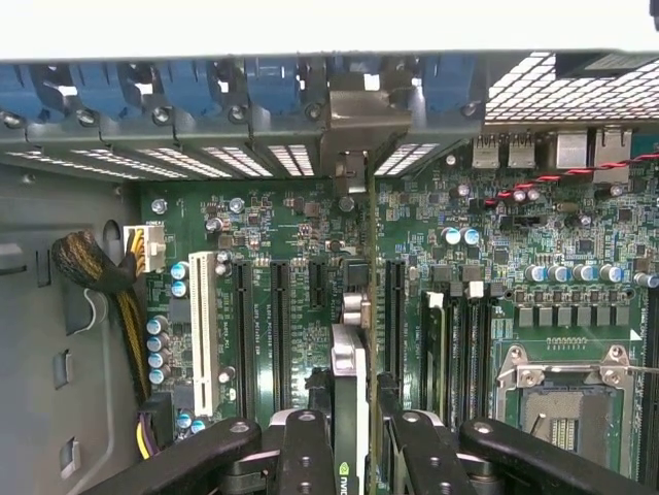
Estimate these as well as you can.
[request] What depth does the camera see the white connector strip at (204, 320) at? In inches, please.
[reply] Approximately 8.2 inches.
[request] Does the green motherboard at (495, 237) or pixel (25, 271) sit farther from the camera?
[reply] The green motherboard at (495, 237).
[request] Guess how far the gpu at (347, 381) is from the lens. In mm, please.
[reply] Approximately 132 millimetres.
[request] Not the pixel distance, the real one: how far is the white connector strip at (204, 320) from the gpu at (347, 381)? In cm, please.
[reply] Approximately 10.5 centimetres.
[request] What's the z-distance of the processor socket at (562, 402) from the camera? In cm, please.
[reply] Approximately 22.2 centimetres.
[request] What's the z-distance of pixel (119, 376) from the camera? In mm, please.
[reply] Approximately 206 millimetres.
